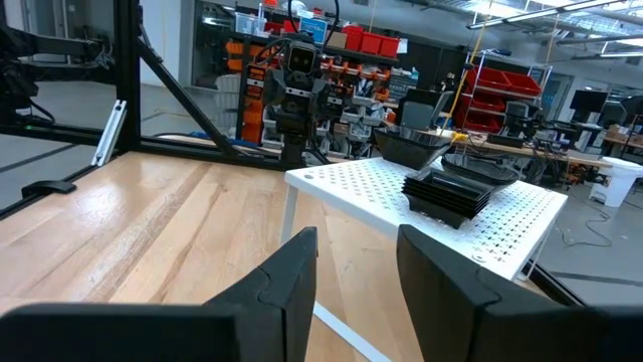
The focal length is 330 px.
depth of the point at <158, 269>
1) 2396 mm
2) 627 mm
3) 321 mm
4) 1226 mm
3
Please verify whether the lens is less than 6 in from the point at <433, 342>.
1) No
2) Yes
2
